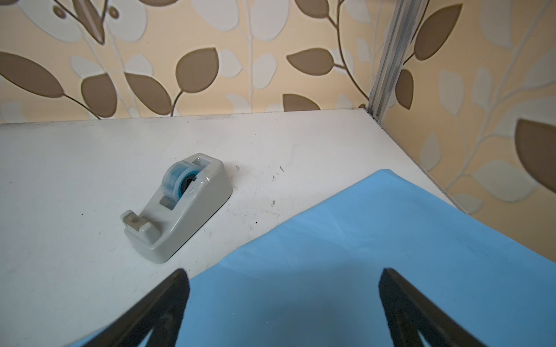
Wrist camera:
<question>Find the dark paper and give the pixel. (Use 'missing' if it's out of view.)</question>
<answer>missing</answer>
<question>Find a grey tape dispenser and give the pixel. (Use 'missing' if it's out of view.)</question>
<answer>(177,207)</answer>
